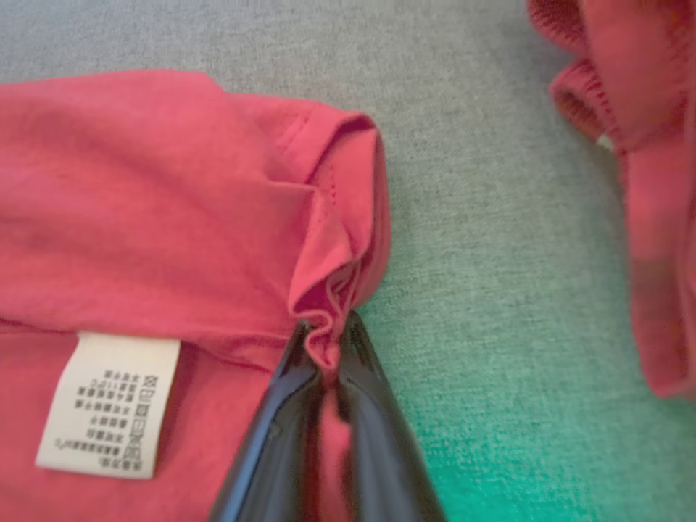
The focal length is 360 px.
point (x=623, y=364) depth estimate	0.094 meters
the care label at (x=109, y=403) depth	0.081 meters
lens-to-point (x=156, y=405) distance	0.081 meters
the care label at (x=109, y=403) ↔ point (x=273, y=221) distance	0.061 meters
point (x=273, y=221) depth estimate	0.094 meters
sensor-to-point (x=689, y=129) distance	0.072 meters
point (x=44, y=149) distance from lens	0.104 meters
